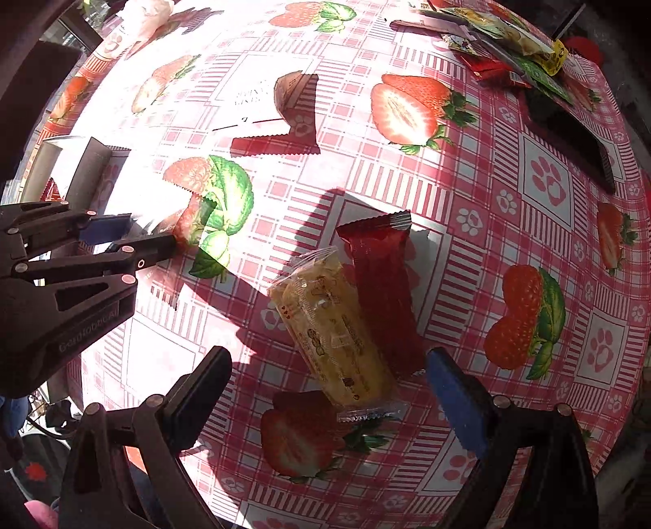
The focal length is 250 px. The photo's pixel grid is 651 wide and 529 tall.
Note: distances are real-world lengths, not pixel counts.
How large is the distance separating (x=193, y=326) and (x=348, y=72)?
25.3 centimetres

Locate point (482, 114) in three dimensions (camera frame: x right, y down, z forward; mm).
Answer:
(146, -153, 167)

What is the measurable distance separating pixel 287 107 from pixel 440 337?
0.215 metres

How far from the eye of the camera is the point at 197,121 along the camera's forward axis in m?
0.175

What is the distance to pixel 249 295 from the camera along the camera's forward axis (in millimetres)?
170

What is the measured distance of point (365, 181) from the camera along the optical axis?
16.9 centimetres

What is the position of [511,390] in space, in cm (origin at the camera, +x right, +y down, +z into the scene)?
(15.7, 9.7, 15.7)

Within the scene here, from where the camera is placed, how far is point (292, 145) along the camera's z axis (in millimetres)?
172

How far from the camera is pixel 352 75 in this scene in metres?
0.172

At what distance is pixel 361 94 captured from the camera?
0.561 ft

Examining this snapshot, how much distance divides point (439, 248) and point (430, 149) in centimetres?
7.9

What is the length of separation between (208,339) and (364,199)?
15.3 centimetres

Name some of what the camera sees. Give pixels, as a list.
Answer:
- yellow biscuit packet [333,333]
- red packet [382,293]

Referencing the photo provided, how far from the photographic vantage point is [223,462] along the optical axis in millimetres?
167

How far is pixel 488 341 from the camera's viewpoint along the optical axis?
0.526 ft
